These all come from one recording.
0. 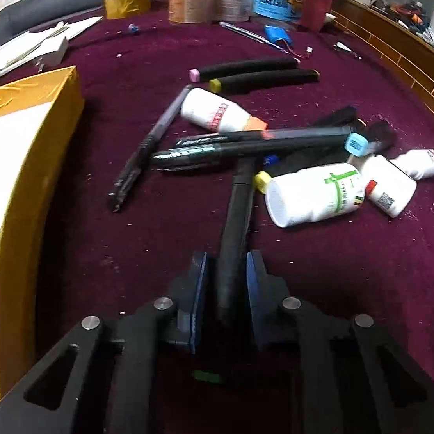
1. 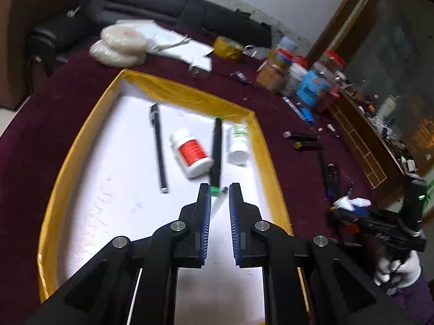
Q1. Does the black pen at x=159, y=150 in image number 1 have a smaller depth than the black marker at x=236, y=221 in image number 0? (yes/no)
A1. no

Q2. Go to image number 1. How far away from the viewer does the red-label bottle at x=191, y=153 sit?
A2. 21.4 centimeters

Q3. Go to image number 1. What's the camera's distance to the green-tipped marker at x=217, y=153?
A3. 25.5 centimeters

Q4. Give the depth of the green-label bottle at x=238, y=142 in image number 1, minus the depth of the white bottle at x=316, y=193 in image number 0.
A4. 13.7 centimeters

